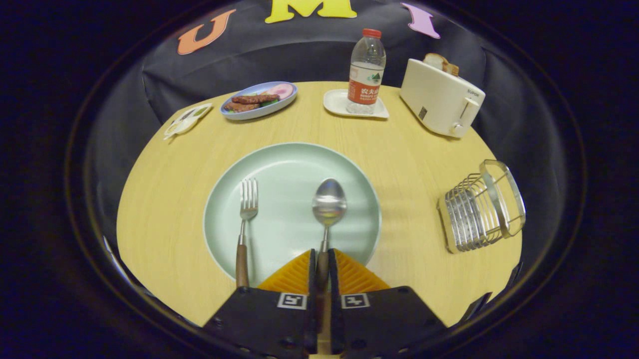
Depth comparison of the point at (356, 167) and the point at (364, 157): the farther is the point at (364, 157).
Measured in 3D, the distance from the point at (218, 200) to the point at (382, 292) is 20.6 cm.
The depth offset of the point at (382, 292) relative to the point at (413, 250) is -9.3 cm.
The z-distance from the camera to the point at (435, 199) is 19.7 cm.
